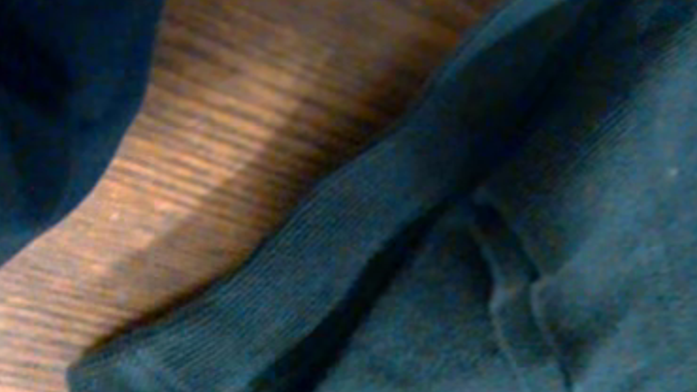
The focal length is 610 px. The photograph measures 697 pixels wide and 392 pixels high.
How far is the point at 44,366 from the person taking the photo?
0.322 feet

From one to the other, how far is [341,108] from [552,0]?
3.7 cm

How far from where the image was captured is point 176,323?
99mm

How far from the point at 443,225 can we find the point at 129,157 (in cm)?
5.0

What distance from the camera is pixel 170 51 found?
3.46 inches

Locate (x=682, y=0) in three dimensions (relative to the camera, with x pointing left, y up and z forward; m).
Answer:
(-0.053, 0.031, 0.094)

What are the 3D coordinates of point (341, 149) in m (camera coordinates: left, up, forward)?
(0.001, 0.007, 0.096)

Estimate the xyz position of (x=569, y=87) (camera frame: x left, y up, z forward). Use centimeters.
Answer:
(-3.6, 1.8, 9.8)

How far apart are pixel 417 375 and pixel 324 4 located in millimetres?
63

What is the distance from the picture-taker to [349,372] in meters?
0.105

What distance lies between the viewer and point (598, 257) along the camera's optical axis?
0.347 ft

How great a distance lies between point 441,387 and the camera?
4.25 inches

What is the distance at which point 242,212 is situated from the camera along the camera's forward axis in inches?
3.80

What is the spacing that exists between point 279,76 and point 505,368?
6.5 cm

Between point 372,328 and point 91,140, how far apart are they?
0.189 ft

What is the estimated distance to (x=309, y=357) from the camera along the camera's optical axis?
0.105 meters

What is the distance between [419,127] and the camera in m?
0.096

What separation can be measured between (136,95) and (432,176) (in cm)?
5.0
